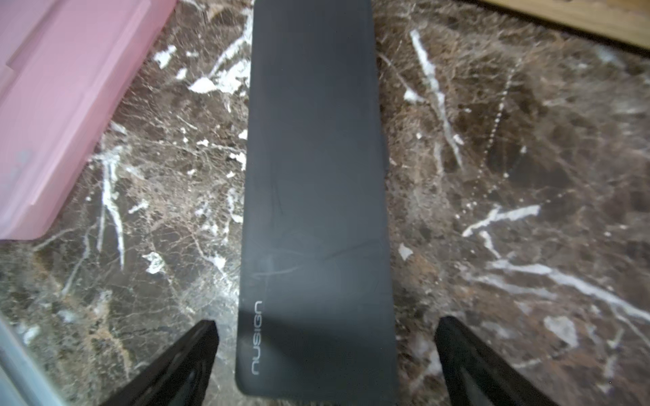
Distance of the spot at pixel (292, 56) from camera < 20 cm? Yes
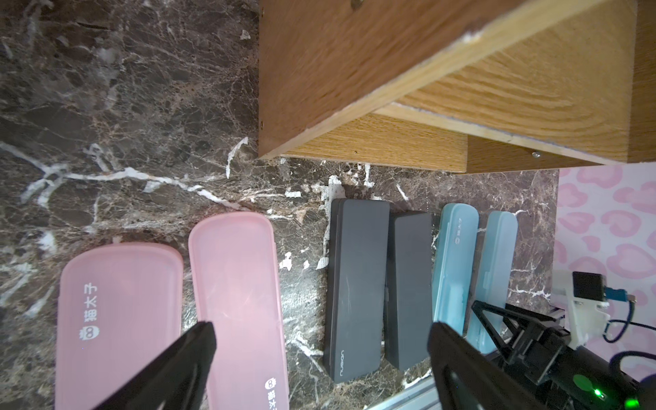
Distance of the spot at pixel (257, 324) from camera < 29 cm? Yes
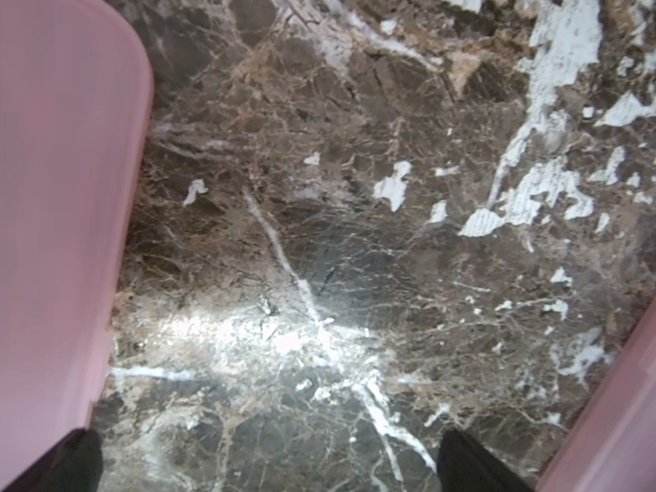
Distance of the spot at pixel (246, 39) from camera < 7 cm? No
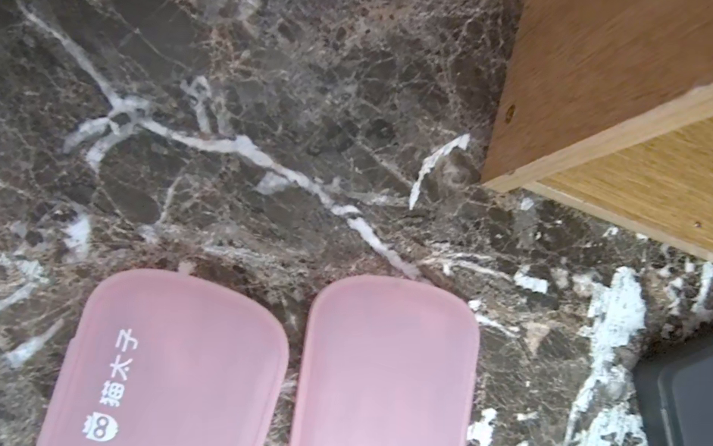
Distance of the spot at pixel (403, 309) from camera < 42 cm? Yes
